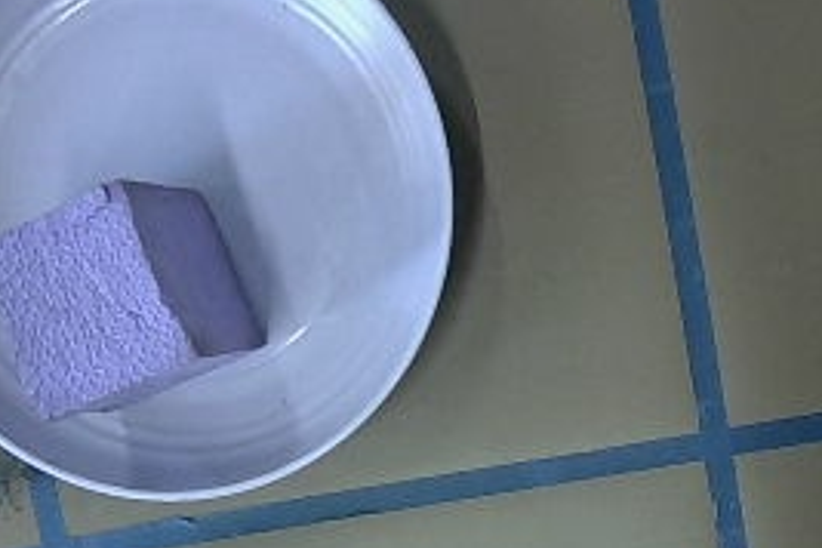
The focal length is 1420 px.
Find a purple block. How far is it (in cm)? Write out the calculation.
Location: (121, 303)
Opposite edges: (10, 339), (222, 249)
Apparent span = √((222 - 10)² + (339 - 249)²) = 230 px
Actual span ≈ 7.4 cm
Distance = focal length · actual span / apparent span = 1420 · 7.4 / 230 = 45.7 cm
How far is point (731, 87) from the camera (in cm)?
47.6
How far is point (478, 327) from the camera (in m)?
0.492
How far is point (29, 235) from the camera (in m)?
0.433
